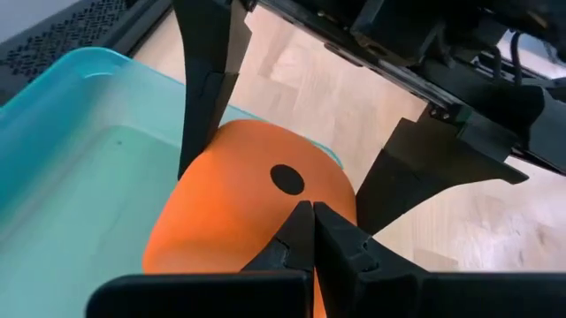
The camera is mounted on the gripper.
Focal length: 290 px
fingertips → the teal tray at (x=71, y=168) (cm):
15.6
